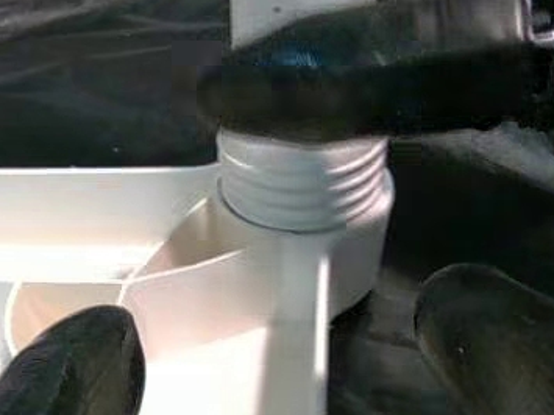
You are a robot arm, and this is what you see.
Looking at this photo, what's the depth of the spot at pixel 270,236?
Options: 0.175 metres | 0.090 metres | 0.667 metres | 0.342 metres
0.175 metres
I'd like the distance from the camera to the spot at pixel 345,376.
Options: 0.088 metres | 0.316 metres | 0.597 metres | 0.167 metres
0.167 metres
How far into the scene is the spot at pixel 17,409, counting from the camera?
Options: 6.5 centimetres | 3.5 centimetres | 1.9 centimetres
6.5 centimetres
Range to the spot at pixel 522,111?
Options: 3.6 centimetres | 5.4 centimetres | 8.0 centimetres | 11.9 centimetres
11.9 centimetres
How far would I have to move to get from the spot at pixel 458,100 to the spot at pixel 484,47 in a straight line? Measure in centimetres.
1.0 centimetres.
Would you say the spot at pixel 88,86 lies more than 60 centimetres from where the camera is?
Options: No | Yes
No
